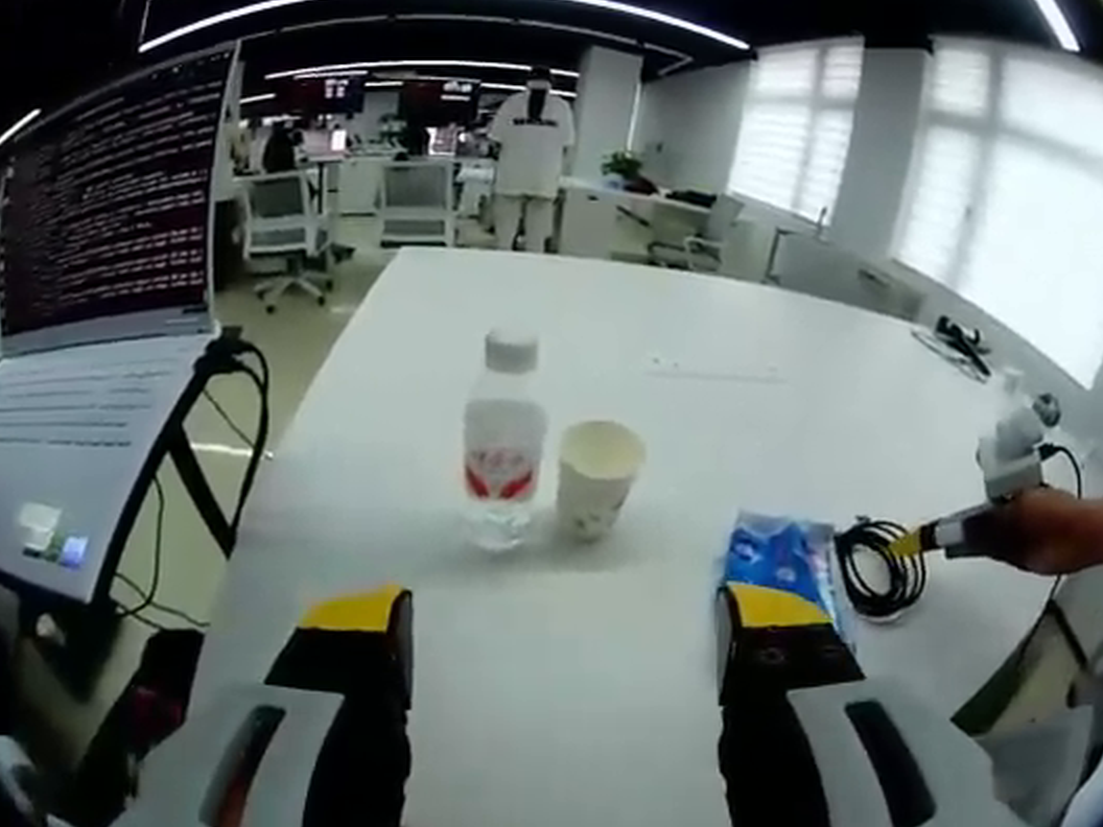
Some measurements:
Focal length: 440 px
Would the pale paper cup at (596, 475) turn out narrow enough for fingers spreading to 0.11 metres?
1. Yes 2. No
1
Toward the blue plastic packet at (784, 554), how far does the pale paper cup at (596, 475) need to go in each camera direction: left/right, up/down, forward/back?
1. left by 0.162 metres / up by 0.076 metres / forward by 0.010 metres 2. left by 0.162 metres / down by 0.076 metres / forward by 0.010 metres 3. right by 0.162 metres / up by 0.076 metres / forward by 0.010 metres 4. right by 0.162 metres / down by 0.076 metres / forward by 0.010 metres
4
